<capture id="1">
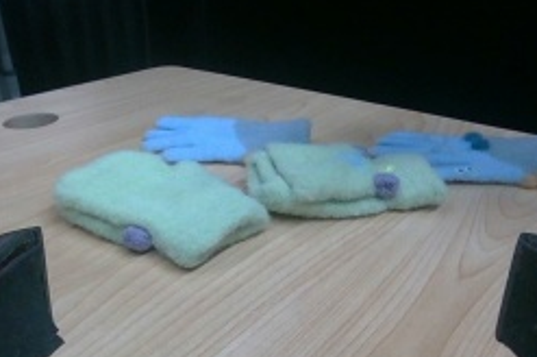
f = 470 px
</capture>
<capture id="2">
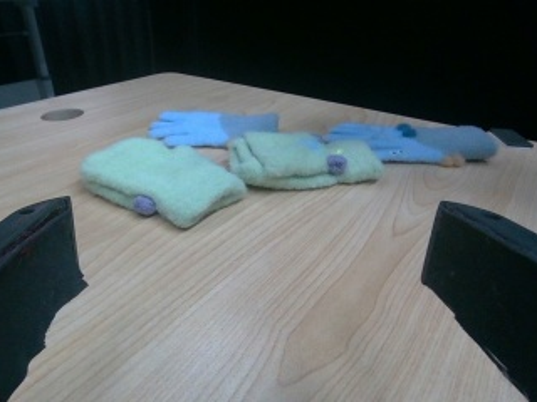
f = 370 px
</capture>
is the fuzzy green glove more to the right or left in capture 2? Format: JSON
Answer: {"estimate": "left"}
